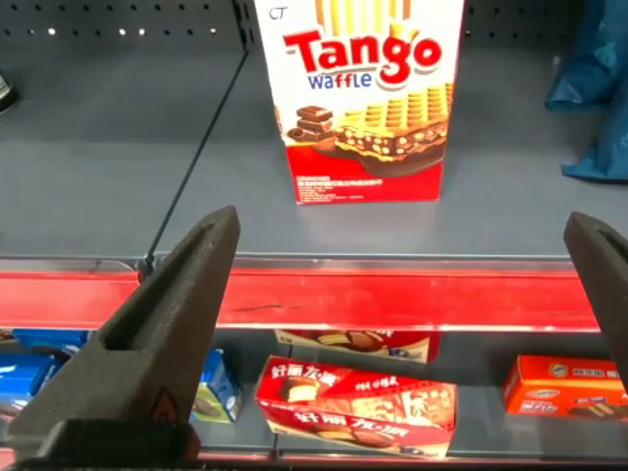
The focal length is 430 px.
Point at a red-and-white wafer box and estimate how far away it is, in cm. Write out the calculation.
Pixel: (364, 98)
Opposite edges: (274, 102), (452, 102)
Span in pixels = 452 - 274 = 178 px
True span ≈ 9.4 cm
Depth = focal length * true span / span in pixels = 430 * 9.4 / 178 = 22.7 cm
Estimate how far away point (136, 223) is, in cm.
27.5
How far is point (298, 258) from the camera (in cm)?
25.3
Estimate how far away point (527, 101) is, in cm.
35.9
